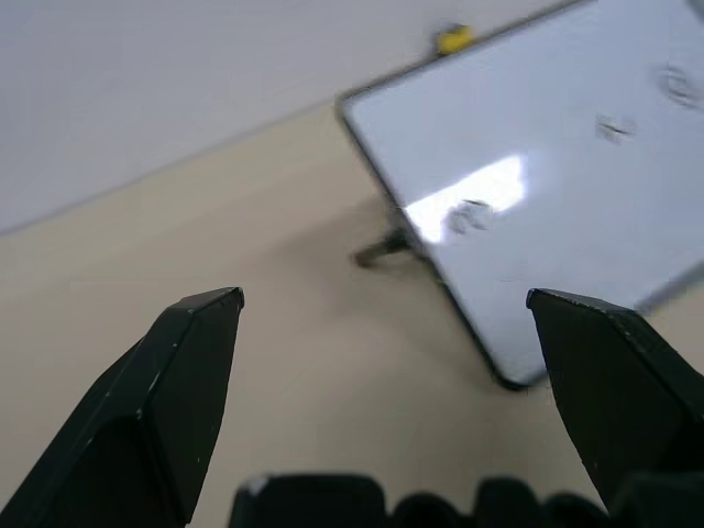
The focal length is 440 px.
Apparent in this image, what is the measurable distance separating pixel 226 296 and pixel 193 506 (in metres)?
0.040

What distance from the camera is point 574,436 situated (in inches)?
3.29

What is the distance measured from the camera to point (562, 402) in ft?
0.294

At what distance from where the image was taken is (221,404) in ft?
0.283

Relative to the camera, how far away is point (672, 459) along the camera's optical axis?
61 millimetres

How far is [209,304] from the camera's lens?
0.083m

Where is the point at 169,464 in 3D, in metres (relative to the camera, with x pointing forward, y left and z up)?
(0.064, 0.027, -0.030)

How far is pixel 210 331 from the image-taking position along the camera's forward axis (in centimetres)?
8.1

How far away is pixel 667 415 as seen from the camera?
0.061 m

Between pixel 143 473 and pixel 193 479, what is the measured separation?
12 mm

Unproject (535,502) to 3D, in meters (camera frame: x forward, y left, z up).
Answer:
(0.054, -0.023, -0.030)

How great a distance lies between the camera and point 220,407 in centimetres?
8.5

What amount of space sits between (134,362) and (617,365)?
77mm

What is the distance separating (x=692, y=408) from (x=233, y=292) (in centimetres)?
8.5

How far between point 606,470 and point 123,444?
0.077m

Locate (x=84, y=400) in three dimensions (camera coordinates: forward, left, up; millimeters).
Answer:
(61, 38, -19)

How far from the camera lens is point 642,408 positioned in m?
0.066
